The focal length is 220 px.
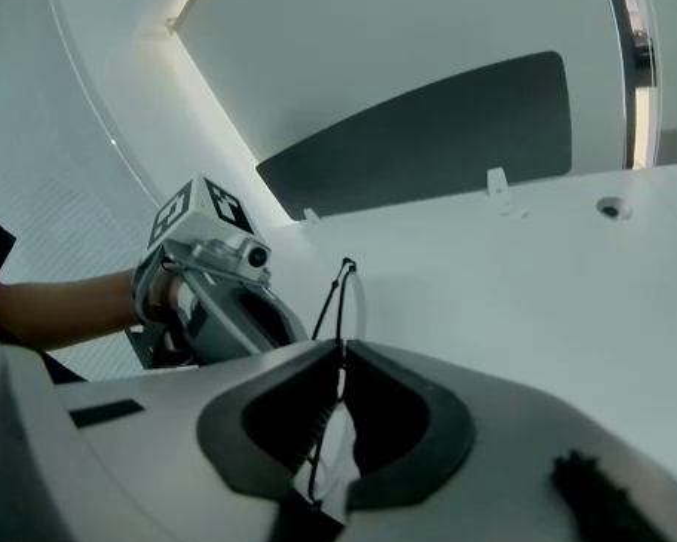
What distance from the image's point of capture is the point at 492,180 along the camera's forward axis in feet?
1.233

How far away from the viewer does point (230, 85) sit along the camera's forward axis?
0.582 metres

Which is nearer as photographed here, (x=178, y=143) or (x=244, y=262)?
(x=244, y=262)

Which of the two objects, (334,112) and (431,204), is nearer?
(431,204)

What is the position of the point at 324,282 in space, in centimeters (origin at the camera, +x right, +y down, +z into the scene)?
(-3.0, 2.6, 48.4)

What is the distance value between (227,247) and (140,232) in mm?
684

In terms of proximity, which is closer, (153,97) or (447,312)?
(447,312)

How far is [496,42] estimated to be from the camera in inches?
10.69

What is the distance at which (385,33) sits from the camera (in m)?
0.345

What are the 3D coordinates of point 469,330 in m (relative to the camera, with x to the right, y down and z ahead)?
(0.169, 0.082, 0.271)

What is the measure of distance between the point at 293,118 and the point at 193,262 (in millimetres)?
678

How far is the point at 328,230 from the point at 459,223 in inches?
13.92

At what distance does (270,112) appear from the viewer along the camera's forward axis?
24.49 inches

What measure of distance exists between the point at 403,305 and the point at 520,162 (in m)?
0.355

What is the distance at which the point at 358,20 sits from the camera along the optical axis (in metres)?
0.335

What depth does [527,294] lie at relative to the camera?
0.251 metres

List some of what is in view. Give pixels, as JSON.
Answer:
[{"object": "glasses", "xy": [340, 296]}]

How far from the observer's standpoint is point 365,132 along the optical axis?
1.369ft
